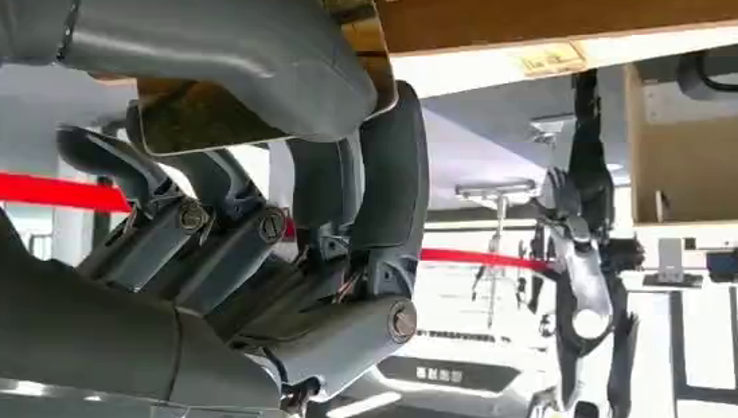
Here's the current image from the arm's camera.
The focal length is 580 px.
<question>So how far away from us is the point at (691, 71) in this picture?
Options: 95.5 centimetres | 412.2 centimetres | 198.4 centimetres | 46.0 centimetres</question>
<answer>95.5 centimetres</answer>
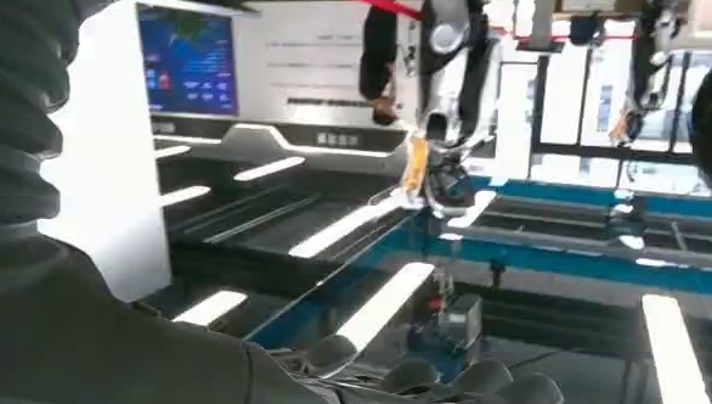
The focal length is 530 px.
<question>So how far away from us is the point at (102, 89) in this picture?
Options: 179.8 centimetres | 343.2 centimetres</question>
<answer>343.2 centimetres</answer>
